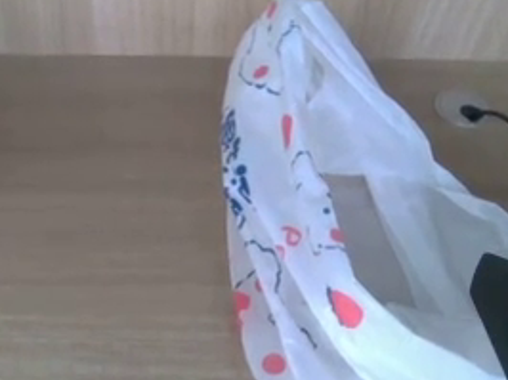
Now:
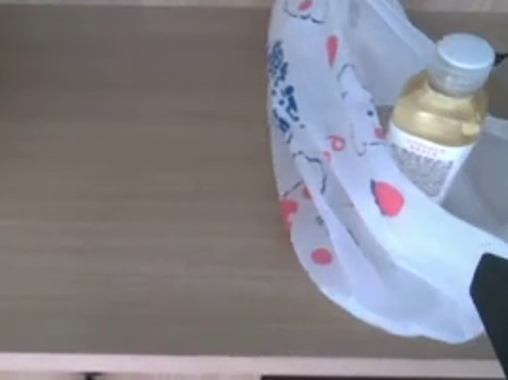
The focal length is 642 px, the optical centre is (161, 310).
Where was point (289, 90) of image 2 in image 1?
[241, 170]
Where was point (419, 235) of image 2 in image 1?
[379, 349]
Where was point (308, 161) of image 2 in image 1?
[261, 250]
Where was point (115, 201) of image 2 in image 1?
[55, 287]
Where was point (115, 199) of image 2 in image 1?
[55, 284]
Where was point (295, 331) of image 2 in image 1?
out of view
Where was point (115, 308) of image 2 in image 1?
out of view
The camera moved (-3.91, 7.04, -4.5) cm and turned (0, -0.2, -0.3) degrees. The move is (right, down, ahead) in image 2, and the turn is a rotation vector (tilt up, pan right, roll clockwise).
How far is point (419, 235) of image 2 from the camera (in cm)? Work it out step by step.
Same point in image 1: (379, 349)
Lens distortion: small
Corrected for the turn = (379, 349) rotated by (0, 0.2, 0.3) degrees = (381, 350)
Shift in y = 350 - 235 = 115 px
Pixels from centre = 350 - 310 = 40 px
Depth = (focal length * move down - pixels from centre * move ahead) / shift = (642 * 7.04 - 40 * (-4.5)) / 115 = (4519.68 - (-180)) / 115 = 4699.68 / 115 = 40.9 cm
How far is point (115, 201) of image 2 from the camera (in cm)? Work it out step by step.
Same point in image 1: (55, 287)
Lens distortion: small
Corrected for the turn = (55, 287) rotated by (0, 0.2, 0.3) degrees = (57, 286)
Shift in y = 286 - 201 = 85 px
Pixels from centre = 286 - 310 = -24 px
Depth = (focal length * move down - pixels from centre * move ahead) / shift = (642 * 7.04 - (-24) * (-4.5)) / 85 = (4519.68 - 108) / 85 = 4411.68 / 85 = 51.9 cm
